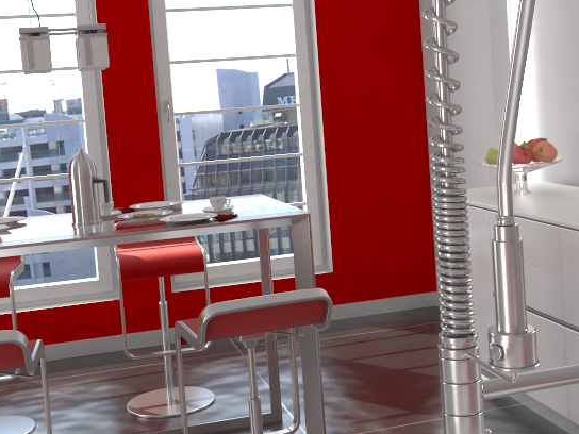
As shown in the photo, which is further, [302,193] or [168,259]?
[302,193]

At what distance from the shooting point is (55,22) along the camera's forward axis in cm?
545

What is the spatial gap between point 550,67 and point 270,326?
2661mm

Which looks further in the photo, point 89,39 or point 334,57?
point 334,57

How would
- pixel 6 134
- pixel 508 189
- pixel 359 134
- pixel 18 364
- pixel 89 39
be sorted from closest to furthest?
pixel 508 189 → pixel 18 364 → pixel 89 39 → pixel 6 134 → pixel 359 134

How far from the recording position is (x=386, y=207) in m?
5.95

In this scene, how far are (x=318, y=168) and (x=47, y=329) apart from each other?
6.17ft

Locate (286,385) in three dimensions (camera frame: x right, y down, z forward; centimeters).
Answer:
(-1, 83, 471)

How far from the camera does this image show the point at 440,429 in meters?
3.97

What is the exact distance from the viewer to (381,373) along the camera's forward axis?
15.7 ft

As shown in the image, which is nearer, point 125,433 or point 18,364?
point 18,364

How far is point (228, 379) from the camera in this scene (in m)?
4.90

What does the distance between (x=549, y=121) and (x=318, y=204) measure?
5.45ft

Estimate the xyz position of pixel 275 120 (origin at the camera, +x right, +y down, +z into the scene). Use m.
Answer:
(-0.09, -0.60, 5.84)

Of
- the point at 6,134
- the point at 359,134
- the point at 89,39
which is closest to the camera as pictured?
the point at 89,39

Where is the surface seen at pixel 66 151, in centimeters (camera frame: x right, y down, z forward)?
(-130, -38, 555)

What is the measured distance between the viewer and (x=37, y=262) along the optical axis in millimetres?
5579

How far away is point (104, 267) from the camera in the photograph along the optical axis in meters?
5.67

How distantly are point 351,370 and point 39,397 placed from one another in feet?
5.16

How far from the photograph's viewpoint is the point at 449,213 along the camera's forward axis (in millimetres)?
913

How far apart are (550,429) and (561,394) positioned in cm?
22

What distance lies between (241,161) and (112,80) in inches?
36.4

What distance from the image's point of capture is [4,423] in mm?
4457
